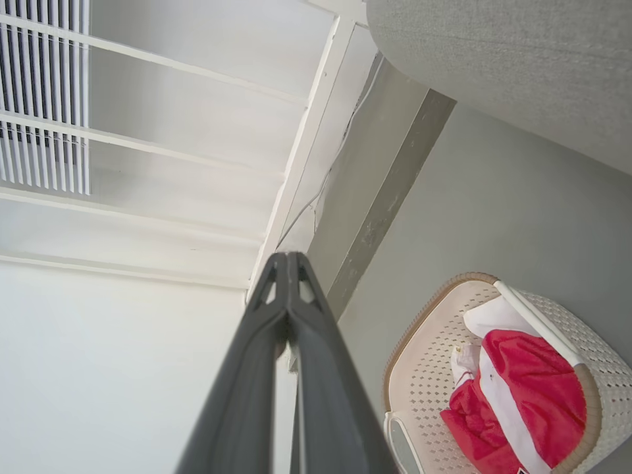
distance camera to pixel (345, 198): 89.9 cm
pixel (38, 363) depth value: 76.7 cm
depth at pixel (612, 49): 14.4 cm
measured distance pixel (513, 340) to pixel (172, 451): 92.7 cm
